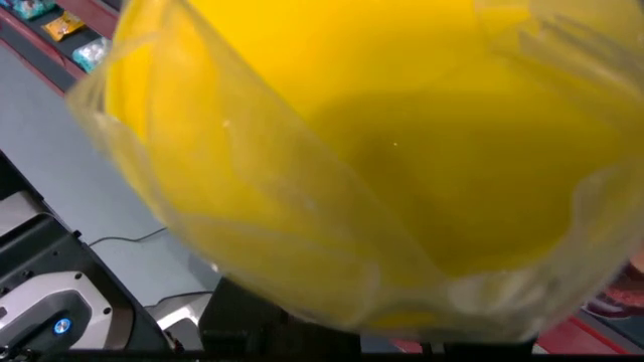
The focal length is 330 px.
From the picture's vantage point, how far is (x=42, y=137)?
1451mm

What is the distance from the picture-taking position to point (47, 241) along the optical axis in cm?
40.7

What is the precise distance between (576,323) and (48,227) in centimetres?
54.8

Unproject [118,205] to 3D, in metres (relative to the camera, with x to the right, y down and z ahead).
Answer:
(-0.799, 0.092, 1.303)

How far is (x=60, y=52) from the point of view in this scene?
990mm

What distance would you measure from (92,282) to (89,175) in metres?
1.217

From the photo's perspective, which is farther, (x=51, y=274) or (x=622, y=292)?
(x=51, y=274)

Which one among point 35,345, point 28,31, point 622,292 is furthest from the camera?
point 28,31

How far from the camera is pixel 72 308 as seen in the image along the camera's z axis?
368 millimetres

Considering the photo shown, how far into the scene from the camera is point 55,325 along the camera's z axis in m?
0.367

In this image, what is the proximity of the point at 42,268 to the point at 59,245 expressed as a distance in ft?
0.101

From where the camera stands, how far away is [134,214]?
1.286 metres

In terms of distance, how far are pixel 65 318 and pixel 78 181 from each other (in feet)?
4.015

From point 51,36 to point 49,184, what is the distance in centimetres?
63.0

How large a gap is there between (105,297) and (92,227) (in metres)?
1.106

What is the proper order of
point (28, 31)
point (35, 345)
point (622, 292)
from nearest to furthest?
point (622, 292) < point (35, 345) < point (28, 31)

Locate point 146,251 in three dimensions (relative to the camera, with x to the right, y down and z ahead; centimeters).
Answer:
(-65.0, 25.9, 123.2)

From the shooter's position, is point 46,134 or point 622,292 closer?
point 622,292

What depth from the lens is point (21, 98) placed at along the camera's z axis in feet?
5.089

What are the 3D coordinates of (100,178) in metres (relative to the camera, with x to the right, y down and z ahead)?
(-0.908, -0.015, 1.360)

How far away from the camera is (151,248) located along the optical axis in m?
1.235

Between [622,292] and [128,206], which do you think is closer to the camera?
[622,292]

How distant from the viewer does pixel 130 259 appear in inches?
48.19
